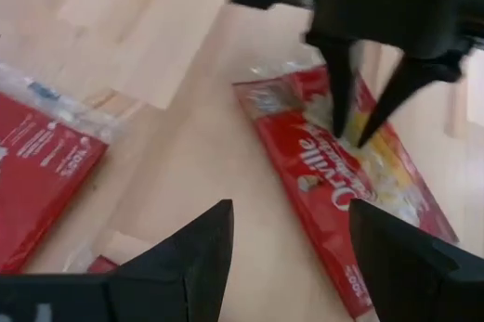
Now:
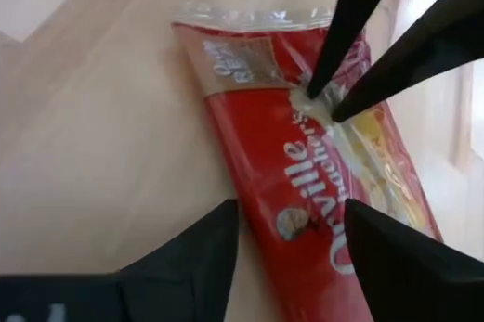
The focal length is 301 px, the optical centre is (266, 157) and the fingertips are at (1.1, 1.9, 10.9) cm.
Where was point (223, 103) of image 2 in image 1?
[263, 122]
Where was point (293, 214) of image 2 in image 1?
[307, 178]
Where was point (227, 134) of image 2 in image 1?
[268, 140]
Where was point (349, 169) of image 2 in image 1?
[346, 151]
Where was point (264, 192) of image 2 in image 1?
[288, 168]
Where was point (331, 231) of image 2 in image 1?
[332, 186]
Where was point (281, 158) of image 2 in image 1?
[298, 148]
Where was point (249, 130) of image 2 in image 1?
[280, 136]
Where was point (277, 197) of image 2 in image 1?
[296, 170]
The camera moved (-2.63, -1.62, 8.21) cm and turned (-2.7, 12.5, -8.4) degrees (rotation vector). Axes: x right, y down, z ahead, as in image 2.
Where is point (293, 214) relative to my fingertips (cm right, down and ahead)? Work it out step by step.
Same point in image 1: (307, 178)
Lens distortion: small
Corrected for the turn = (307, 178) rotated by (2.7, -12.5, 8.4) degrees = (239, 165)
Parallax in x = 239 - 293 = -54 px
Pixels from centre = 239 - 266 = -27 px
Depth = (focal length · move right - pixels from centre · move ahead) / parallax = (301 · (-2.63) - (-27) · 8.21) / (-54) = (-791.63 - (-221.67)) / (-54) = -569.96 / (-54) = 10.6 cm
Right of the camera = (x - centre x) · depth / focal length = (293 - 266) · 10.6 / 301 = 1.0 cm
Down from the camera = (y - centre y) · depth / focal length = (214 - 157) · 10.6 / 301 = 2.0 cm
Offset = (right, down, depth) - fingertips = (1.0, 2.0, 10.6) - (1.1, 1.9, 10.9) = (-0.1, 0.1, -0.3) cm
Between the fingers? yes
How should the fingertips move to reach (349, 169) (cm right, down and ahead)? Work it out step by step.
Same point in image 1: (346, 151)
Lens distortion: small
Corrected for the turn = (346, 151) rotated by (2.7, -12.5, 8.4) degrees = (280, 144)
Parallax in x = 280 - 349 = -69 px
Pixels from centre = 280 - 266 = 14 px
Depth = (focal length · move right - pixels from centre · move ahead) / parallax = (301 · (-2.63) - 14 · 8.21) / (-69) = (-791.63 - 114.94) / (-69) = -906.57 / (-69) = 13.1 cm
Right of the camera = (x - centre x) · depth / focal length = (349 - 266) · 13.1 / 301 = 3.6 cm
Down from the camera = (y - centre y) · depth / focal length = (169 - 157) · 13.1 / 301 = 0.5 cm
Offset = (right, down, depth) - fingertips = (3.6, 0.5, 13.1) - (1.1, 1.9, 10.9) = (2.5, -1.4, 2.2) cm
Between the fingers? no
